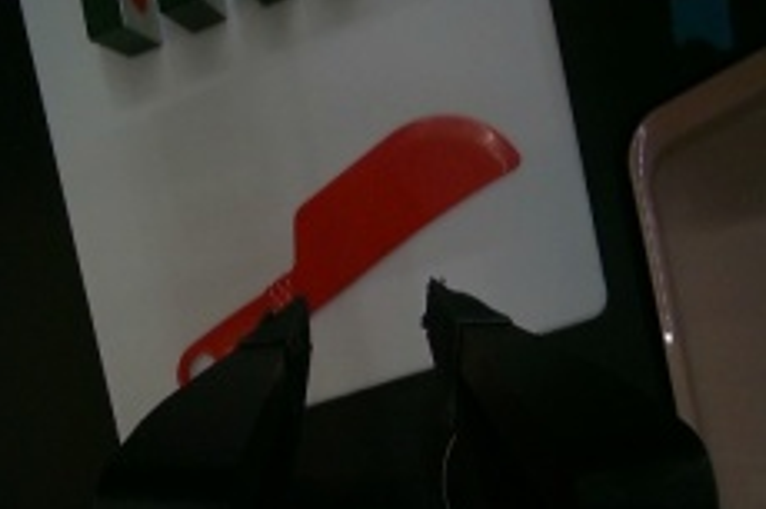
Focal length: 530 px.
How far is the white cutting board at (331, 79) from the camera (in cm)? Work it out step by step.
Real size ≈ 27.1 cm
Endpoints: (55, 136), (554, 34)
Apparent size = √((554 - 55)² + (136 - 34)²) = 509 px
Depth = focal length × real size / apparent size = 530 × 27.1 / 509 = 28.2 cm
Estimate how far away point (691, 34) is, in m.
0.244
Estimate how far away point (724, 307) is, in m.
0.247
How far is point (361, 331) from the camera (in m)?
0.273
